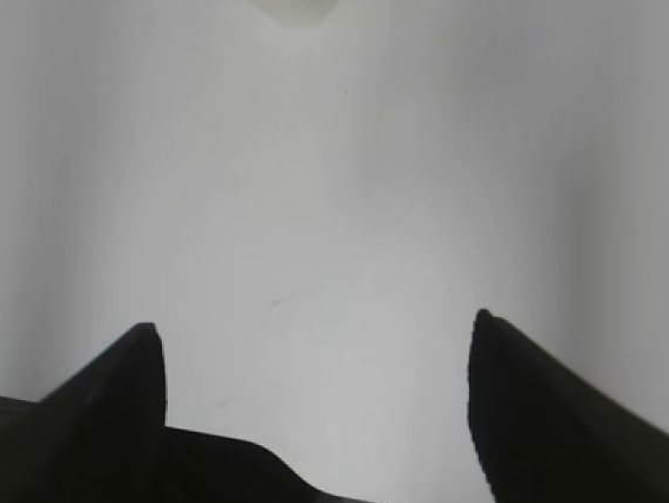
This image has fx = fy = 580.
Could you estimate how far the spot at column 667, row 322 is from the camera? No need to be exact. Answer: Roughly 37 cm from the viewpoint.
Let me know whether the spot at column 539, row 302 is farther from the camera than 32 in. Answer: no
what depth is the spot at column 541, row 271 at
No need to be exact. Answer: The depth is 38 cm.
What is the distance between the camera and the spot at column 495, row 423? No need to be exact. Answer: I'd say 11 cm.
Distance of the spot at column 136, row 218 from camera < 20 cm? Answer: no
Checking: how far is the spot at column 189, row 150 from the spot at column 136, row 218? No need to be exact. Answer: Looks like 6 cm.
